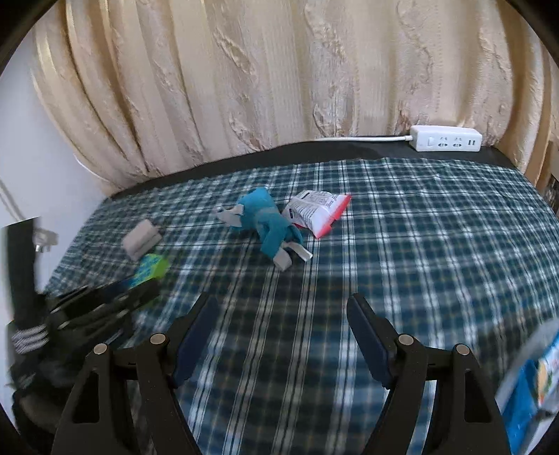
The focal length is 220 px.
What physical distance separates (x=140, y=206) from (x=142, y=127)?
18.7 centimetres

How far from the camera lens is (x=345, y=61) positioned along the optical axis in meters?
0.275

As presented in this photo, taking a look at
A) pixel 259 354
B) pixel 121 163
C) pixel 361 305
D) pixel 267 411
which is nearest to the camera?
pixel 361 305

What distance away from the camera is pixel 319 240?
23.6cm

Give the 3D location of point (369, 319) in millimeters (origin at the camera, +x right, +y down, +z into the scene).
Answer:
(39, 40, 83)

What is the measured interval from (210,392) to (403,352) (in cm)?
16.0

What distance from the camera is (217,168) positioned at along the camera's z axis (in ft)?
1.451

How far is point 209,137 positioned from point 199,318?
0.428 metres

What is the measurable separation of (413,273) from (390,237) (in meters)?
0.051

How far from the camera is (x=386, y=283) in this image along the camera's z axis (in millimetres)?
178

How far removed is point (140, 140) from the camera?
1.377ft

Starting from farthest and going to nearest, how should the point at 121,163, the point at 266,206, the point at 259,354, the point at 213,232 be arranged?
the point at 121,163 > the point at 213,232 > the point at 266,206 > the point at 259,354

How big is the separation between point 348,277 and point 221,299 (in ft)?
0.419

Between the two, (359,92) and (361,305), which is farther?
(359,92)

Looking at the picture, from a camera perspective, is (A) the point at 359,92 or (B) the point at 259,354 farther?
(A) the point at 359,92

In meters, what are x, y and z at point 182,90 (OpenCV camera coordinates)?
(-0.185, -0.264, 0.326)

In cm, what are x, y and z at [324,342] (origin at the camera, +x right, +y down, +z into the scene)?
(3.6, 9.3, 15.5)

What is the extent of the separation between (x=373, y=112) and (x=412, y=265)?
1.001 ft

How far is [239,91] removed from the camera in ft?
1.122

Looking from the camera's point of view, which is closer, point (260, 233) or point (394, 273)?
point (394, 273)

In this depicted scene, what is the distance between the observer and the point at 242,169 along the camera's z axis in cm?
40.6

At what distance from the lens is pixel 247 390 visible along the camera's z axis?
13.6 cm

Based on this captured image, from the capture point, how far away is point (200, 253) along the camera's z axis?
26.5 cm
